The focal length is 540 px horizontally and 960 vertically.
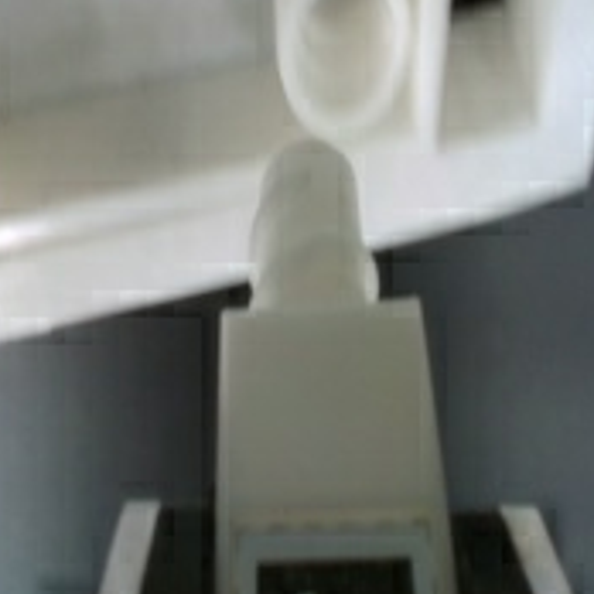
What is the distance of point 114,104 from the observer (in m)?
0.163

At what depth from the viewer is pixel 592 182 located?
0.208 metres

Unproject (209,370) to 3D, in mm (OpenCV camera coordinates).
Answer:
(-40, 19, 245)

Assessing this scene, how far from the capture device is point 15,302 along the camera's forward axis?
0.168 meters

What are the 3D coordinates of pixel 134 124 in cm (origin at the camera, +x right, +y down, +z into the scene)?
(-4.8, -2.9, 15.9)

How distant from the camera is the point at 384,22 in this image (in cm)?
14.1

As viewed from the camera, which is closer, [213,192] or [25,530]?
[213,192]

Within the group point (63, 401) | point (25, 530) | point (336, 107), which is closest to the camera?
point (336, 107)

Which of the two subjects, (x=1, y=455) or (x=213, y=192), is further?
(x=1, y=455)

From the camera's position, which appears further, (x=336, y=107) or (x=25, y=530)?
(x=25, y=530)

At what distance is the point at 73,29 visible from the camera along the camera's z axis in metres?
0.153

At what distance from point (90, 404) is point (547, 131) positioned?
0.655 ft

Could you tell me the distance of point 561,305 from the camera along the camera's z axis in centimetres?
24.5

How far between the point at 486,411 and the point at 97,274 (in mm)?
202

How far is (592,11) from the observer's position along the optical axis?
0.438 ft

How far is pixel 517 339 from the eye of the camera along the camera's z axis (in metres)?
0.255

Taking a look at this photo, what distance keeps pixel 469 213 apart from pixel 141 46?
0.338 feet

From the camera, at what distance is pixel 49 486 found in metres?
0.281

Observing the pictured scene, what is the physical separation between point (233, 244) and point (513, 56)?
0.087 m

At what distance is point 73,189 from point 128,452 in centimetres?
13.5

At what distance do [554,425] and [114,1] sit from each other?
0.257m

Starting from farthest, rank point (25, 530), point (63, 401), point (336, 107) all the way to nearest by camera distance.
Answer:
point (25, 530)
point (63, 401)
point (336, 107)

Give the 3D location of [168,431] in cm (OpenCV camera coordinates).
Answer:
(-6.3, 3.7, 26.7)
